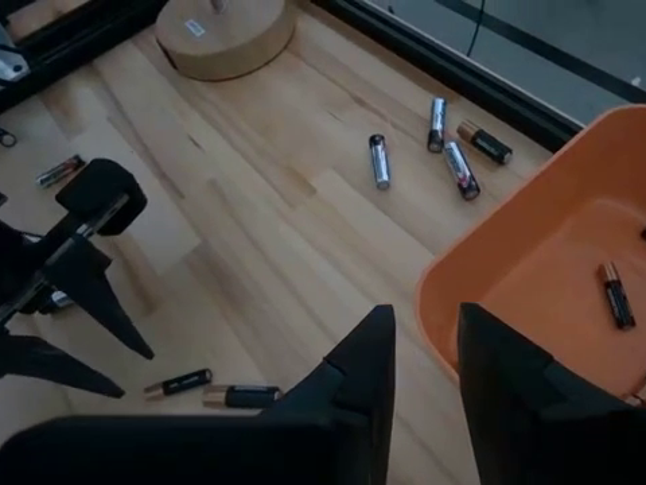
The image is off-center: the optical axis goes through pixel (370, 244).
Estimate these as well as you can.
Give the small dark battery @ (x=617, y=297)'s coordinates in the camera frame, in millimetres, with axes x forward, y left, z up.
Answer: 274, -154, -33
